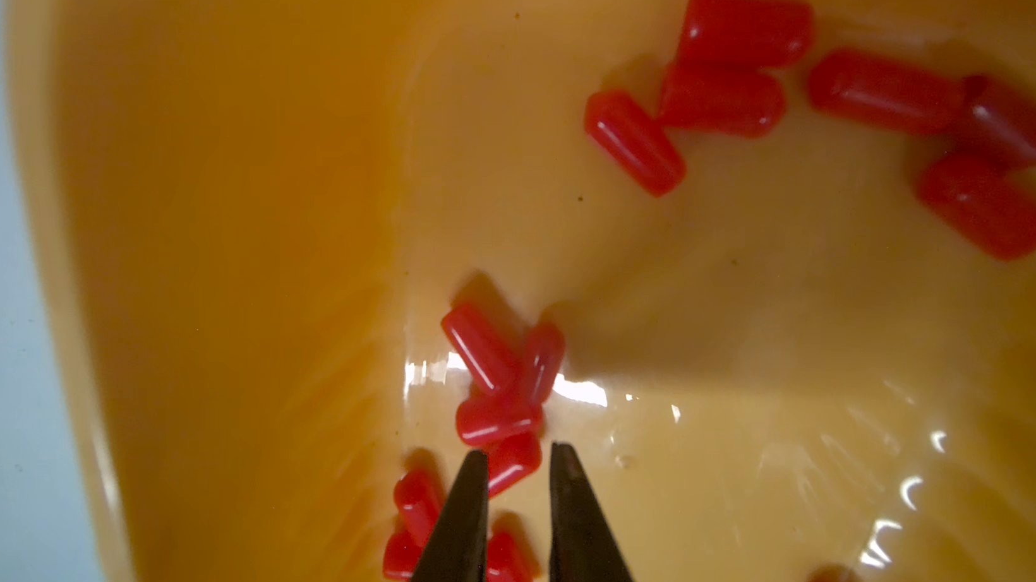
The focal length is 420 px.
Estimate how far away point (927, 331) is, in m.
0.10
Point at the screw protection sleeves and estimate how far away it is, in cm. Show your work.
Pixel: (742, 34)
Edge pixels: (684, 22), (812, 38)
Apparent size = √((812 - 684)² + (38 - 22)²) = 129 px
True size ≈ 2.4 cm
Distance from the camera = focal length · true size / apparent size = 420 · 2.4 / 129 = 7.8 cm
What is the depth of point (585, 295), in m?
0.11
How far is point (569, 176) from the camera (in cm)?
9.8
